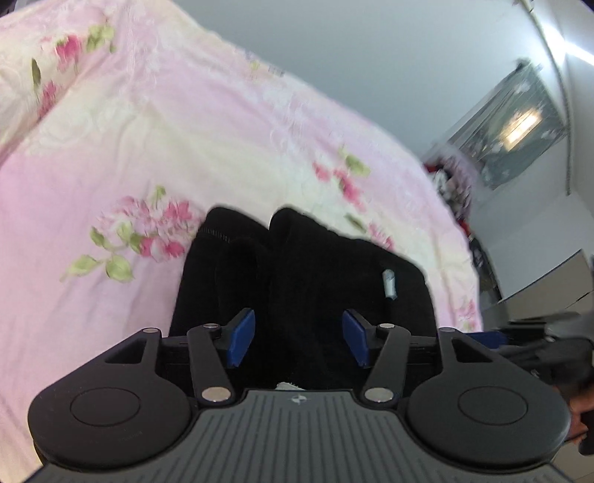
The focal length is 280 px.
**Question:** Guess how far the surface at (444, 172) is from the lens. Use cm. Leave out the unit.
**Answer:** 192.8

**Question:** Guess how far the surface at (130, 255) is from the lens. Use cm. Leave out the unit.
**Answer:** 22.9

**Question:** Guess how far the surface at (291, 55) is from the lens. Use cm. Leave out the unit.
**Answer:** 136.1

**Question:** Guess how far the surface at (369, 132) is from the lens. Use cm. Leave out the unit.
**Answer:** 74.6

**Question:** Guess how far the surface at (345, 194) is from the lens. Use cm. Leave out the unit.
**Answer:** 47.7

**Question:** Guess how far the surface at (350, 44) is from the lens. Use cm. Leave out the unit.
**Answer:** 130.3

